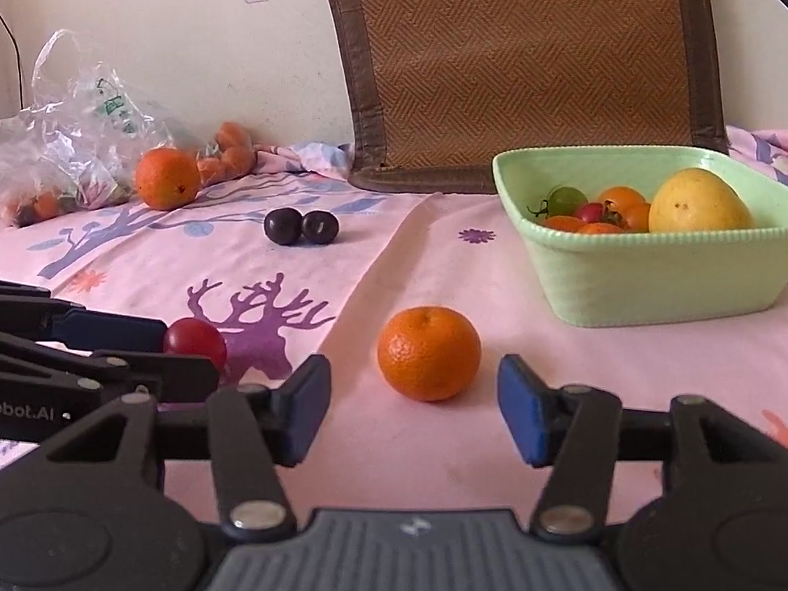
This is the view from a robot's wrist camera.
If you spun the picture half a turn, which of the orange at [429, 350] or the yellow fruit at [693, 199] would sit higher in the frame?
The orange
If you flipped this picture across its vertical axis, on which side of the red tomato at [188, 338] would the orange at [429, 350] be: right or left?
Left
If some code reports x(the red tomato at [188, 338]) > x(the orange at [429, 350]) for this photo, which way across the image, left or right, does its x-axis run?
Left
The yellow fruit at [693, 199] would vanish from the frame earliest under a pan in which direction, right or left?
Left
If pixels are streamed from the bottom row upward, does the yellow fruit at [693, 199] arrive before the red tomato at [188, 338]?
No
